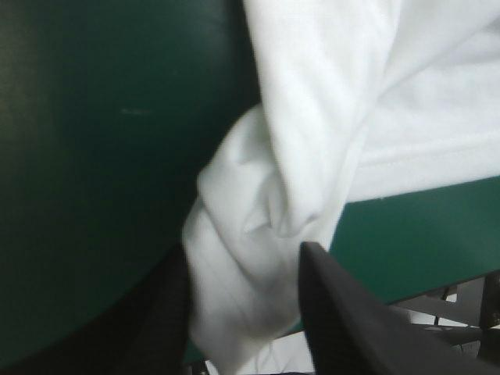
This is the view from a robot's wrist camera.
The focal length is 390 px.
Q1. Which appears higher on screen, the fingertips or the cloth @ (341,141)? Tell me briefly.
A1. The cloth @ (341,141) is higher in the image.

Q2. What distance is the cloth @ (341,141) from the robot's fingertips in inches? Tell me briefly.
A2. The cloth @ (341,141) lies roughly 2in from the fingertips.

